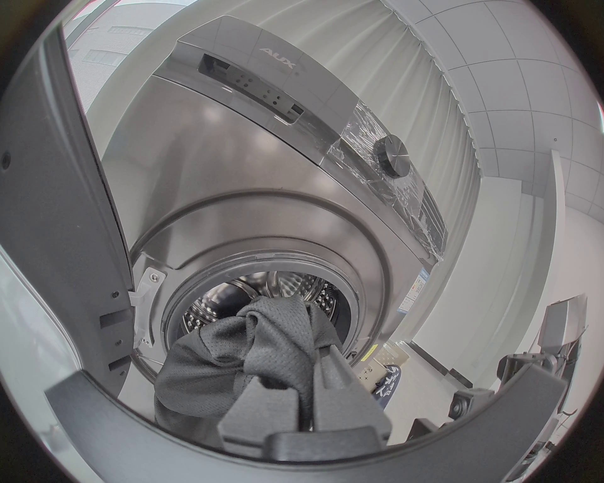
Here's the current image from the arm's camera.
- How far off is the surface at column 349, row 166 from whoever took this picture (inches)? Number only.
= 6.7
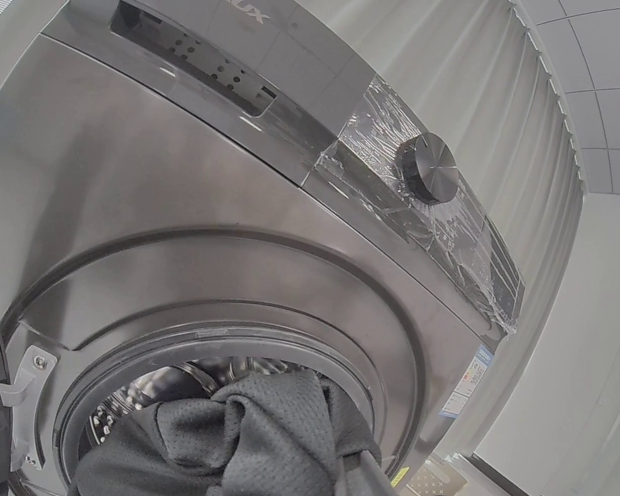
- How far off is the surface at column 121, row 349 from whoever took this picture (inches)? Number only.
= 5.6
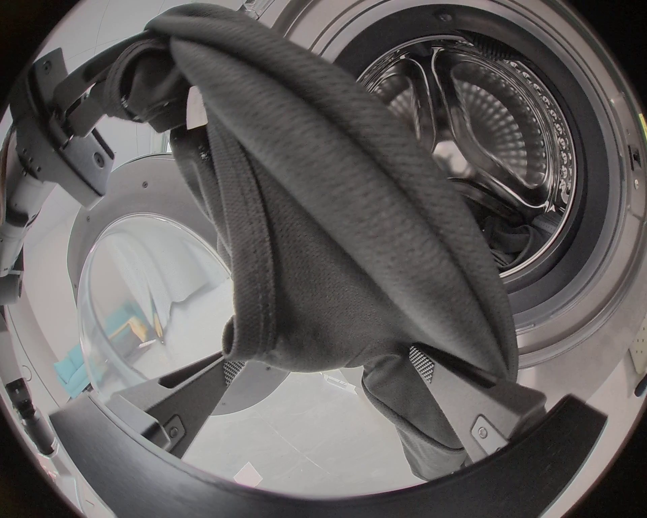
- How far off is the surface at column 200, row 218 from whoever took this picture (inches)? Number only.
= 6.9
